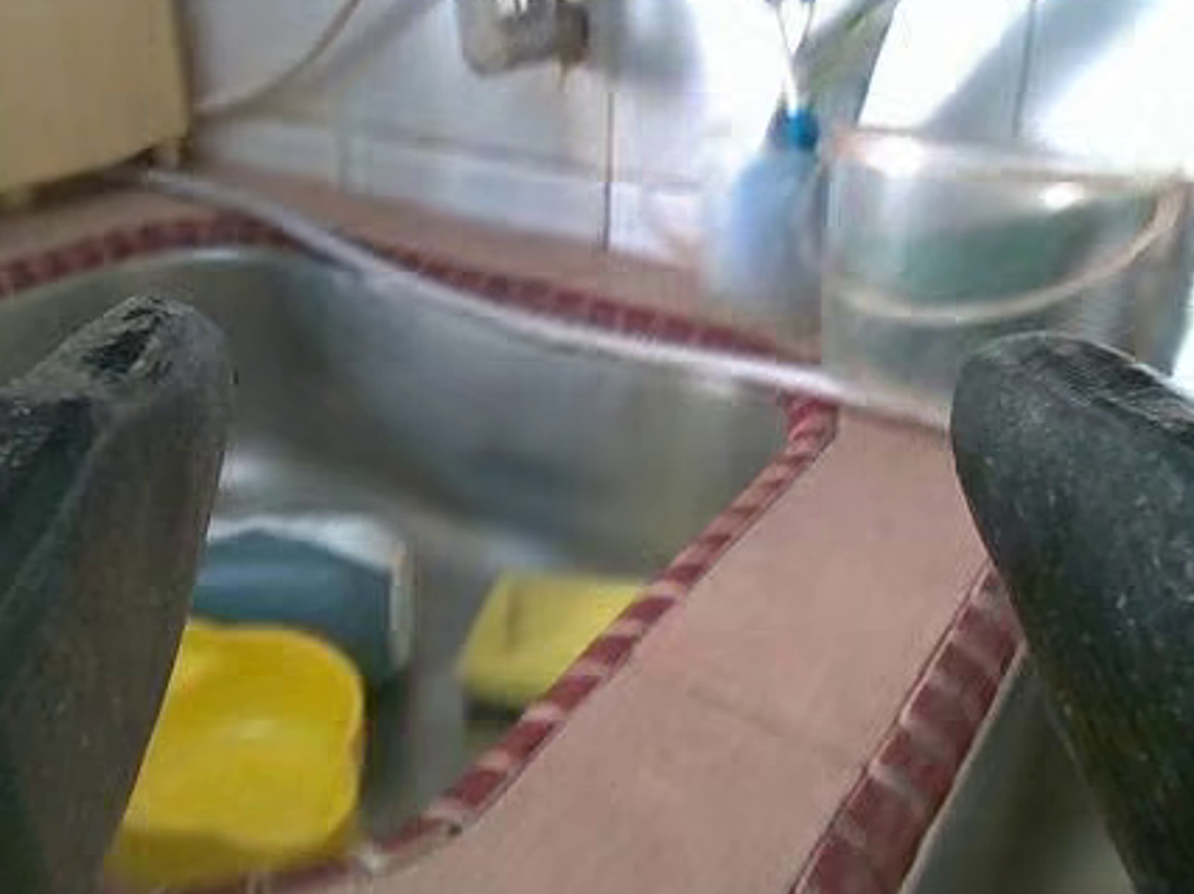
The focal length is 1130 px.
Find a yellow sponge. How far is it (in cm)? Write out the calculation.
Location: (536, 626)
Opposite edges: (467, 692), (576, 579)
Apparent size = √((576 - 467)² + (692 - 579)²) = 157 px
True size ≈ 7.3 cm
Distance from the camera = focal length · true size / apparent size = 1130 · 7.3 / 157 = 52.5 cm
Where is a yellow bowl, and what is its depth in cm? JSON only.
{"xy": [248, 772], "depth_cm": 41.0}
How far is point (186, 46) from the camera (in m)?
0.731
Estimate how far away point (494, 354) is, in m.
0.531
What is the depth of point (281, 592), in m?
0.468
